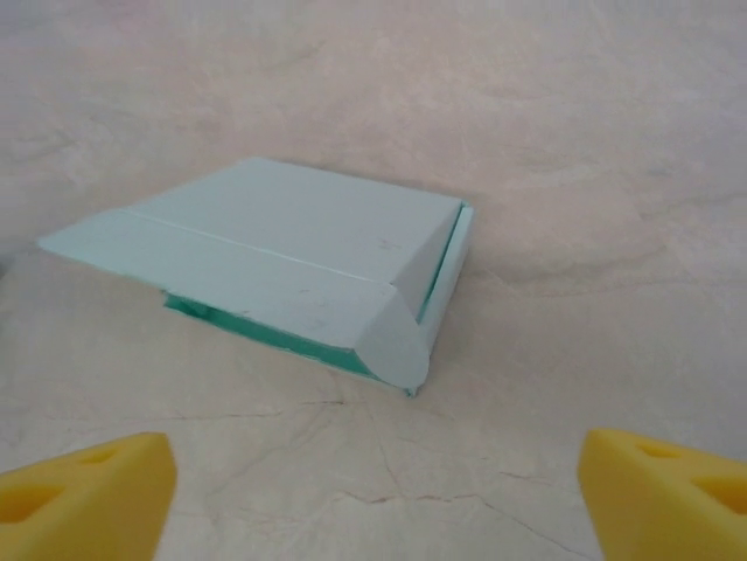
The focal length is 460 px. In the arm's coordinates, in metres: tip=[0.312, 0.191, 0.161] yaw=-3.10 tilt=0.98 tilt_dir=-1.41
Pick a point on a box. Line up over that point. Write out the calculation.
Box: pixel (293, 240)
Going straight down, the gripper lands at: (429, 502)
Error right in the picture: about -0.045 m
Error up in the picture: about 0.098 m
Picture right, in the arm's axes = (cos(yaw), sin(yaw)) = (cos(-3.10), sin(-3.10)) = (-0.999, -0.042)
Picture up, in the arm's axes = (-sin(yaw), cos(yaw)) = (0.042, -0.999)
Move = error right * picture right + error up * picture up = -0.045 * (-0.999, -0.042) + 0.098 * (0.042, -0.999) = (0.049, -0.096) m
New position = tip + move = (0.312, 0.191) + (0.049, -0.096) = (0.361, 0.095) m
Distance to move = sqrt(0.049^2 + (-0.096)^2) = 0.108 m
Lined up to begin with (within 0.02 m)? 0.108 >= 0.02, so no
